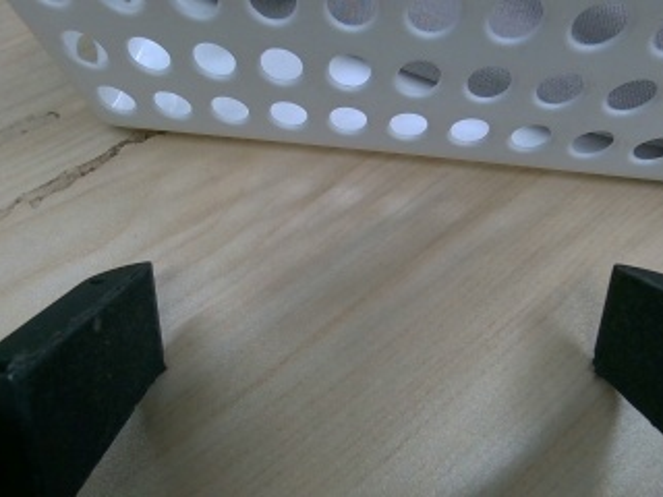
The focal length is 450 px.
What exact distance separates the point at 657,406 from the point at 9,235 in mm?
142

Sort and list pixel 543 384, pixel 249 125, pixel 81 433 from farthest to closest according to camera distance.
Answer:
1. pixel 249 125
2. pixel 543 384
3. pixel 81 433

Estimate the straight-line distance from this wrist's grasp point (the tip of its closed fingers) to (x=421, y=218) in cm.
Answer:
1.9

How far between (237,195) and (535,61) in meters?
0.074

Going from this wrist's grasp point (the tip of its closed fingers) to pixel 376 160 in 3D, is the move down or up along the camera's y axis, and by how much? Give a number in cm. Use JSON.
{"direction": "up", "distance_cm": 3.1}

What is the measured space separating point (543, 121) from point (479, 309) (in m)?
0.046

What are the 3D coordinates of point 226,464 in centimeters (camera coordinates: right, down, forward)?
(-2.1, 4.3, 8.9)

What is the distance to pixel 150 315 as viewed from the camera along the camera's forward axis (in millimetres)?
83

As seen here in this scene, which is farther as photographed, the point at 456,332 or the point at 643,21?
the point at 456,332

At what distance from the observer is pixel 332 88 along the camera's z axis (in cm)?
9.8

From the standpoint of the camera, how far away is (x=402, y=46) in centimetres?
8.3

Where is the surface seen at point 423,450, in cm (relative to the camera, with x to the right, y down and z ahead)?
(1.9, 4.1, 9.0)

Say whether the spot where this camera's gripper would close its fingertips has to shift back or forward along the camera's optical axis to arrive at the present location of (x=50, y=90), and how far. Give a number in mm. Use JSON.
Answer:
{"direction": "forward", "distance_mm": 21}

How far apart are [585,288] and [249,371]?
0.080 m

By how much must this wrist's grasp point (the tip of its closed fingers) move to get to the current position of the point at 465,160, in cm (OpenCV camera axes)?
(2.5, -3.1, 0.8)

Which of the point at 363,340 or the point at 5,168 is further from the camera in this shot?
the point at 5,168

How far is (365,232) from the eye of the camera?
11.2 centimetres

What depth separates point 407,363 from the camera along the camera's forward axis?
0.321ft

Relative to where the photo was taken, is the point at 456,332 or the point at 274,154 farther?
the point at 274,154

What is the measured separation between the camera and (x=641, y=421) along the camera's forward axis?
0.301 feet

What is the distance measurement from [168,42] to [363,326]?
71mm

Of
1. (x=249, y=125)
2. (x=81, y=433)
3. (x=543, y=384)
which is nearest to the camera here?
(x=81, y=433)

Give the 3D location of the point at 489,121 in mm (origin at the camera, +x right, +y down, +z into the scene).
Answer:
(38, -30, 106)

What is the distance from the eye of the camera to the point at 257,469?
0.292 ft

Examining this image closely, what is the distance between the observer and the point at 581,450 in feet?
0.294

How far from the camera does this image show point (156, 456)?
0.090 metres

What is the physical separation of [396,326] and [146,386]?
0.053 metres
